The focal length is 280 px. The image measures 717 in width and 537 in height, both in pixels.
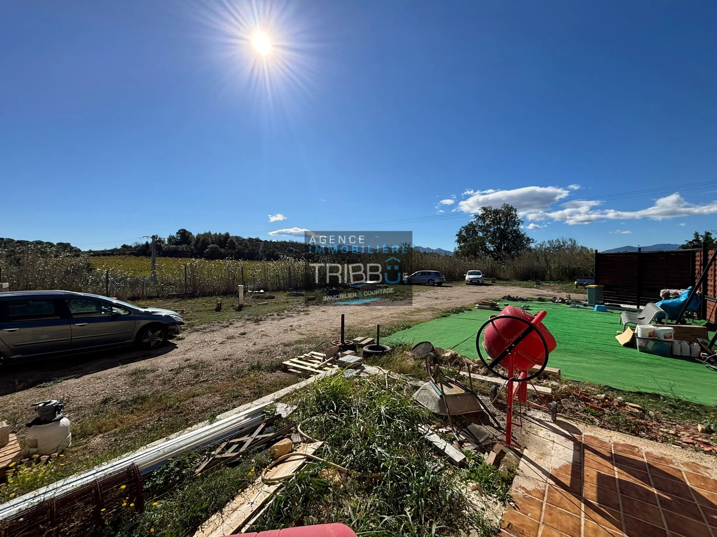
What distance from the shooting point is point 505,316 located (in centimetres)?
254

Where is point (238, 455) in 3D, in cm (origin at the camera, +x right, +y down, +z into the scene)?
(-113, 176, 262)

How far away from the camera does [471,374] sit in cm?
462

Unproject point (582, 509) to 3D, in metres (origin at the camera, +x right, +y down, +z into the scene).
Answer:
(1.62, 1.75, 2.01)

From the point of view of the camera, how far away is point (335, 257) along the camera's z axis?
21234 mm

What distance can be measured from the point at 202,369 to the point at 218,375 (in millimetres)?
544

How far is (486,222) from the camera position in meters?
42.0

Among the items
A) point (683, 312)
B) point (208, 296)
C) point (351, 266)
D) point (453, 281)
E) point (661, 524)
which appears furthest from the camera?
point (453, 281)

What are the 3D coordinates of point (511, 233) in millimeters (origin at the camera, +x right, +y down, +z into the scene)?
(22656, -5204, 41219)

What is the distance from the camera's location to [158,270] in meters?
20.2

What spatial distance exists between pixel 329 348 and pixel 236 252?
32107 millimetres

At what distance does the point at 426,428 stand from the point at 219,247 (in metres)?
43.8

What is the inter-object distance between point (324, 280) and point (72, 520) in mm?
16529

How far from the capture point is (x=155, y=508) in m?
2.02

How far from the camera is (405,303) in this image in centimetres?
1330

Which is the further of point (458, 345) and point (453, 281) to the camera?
point (453, 281)

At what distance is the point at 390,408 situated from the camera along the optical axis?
290 cm

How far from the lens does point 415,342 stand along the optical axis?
6609 mm

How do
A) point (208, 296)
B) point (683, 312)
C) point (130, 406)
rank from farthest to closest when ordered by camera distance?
point (208, 296), point (683, 312), point (130, 406)

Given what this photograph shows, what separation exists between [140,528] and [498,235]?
45.8m

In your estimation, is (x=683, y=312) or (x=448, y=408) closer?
(x=448, y=408)

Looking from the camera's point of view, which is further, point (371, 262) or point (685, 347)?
point (371, 262)

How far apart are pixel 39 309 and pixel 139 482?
17.8 feet
